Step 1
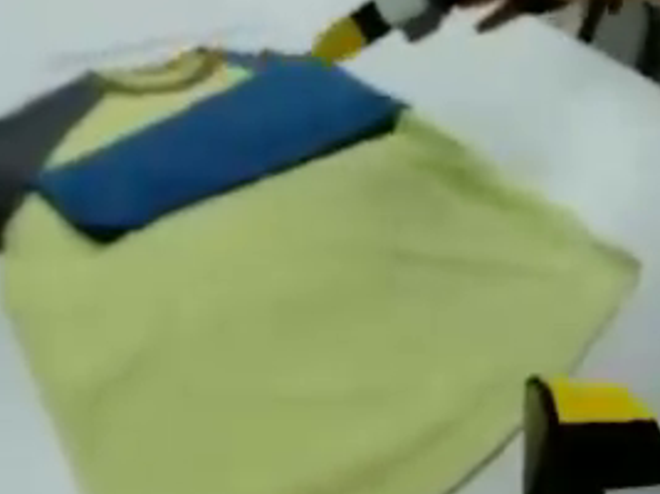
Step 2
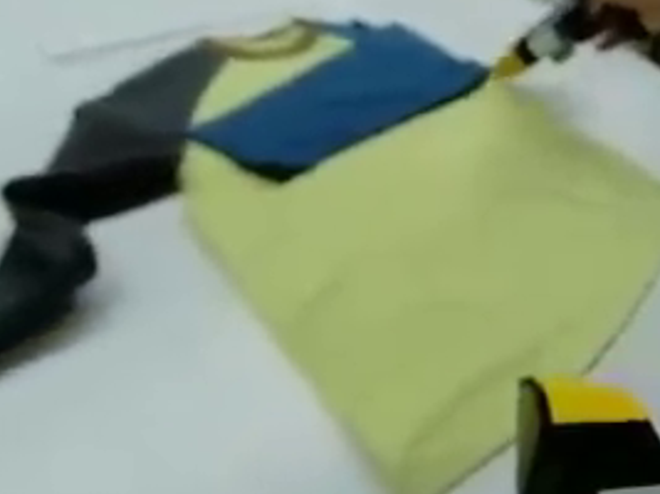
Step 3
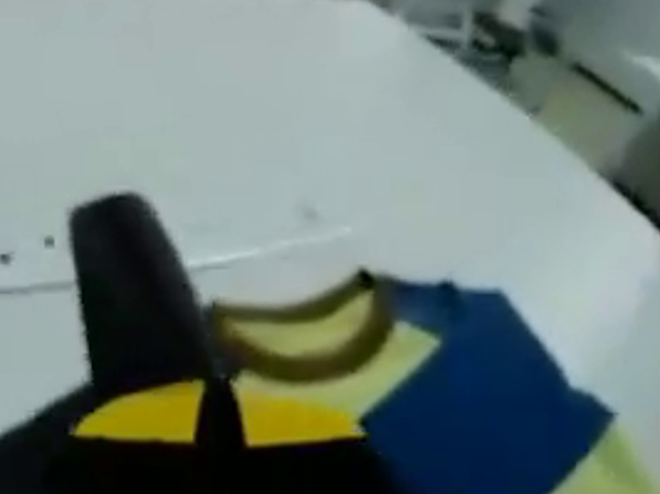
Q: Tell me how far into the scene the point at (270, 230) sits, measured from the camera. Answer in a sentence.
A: The point at (270, 230) has a depth from the camera of 39.0 cm.
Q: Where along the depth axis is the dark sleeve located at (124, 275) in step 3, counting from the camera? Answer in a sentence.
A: From the look of it, the dark sleeve located at (124, 275) in step 3 is 13.6 cm from the camera.
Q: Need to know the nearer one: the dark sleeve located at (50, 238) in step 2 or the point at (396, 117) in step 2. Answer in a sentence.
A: Comparing the dark sleeve located at (50, 238) in step 2 and the point at (396, 117) in step 2, the smaller distance from the camera belongs to the dark sleeve located at (50, 238) in step 2.
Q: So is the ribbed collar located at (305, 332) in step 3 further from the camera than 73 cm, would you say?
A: no
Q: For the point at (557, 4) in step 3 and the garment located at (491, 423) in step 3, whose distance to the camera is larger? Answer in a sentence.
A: For the point at (557, 4) in step 3 versus the garment located at (491, 423) in step 3, the deeper object is the point at (557, 4) in step 3.
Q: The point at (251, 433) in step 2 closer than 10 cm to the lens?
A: no
